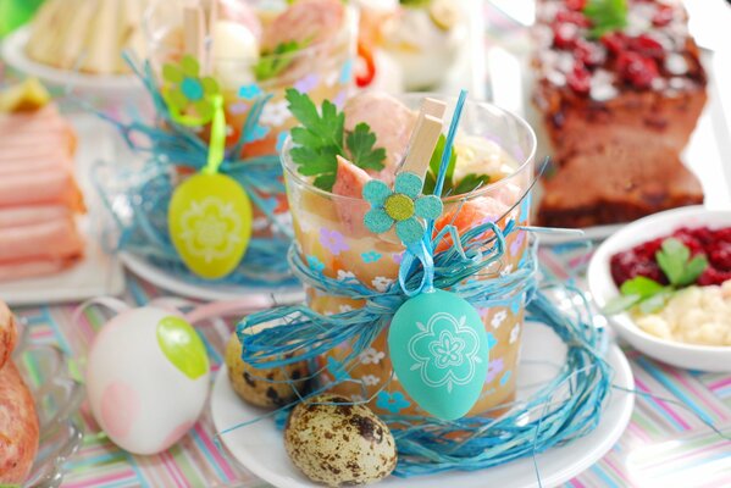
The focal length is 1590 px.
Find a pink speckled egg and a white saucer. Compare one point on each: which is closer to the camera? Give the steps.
Pink speckled egg: at (147, 378), depth ≈ 49.1 cm
White saucer: at (205, 289), depth ≈ 58.0 cm
Depths: 49.1 < 58.0
Closer to the camera: pink speckled egg
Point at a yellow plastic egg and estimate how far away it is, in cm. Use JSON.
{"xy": [210, 223], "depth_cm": 54.7}
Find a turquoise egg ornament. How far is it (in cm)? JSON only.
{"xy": [439, 353], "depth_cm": 44.2}
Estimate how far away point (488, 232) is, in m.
0.457
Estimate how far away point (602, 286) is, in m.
0.554
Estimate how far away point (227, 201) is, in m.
0.547
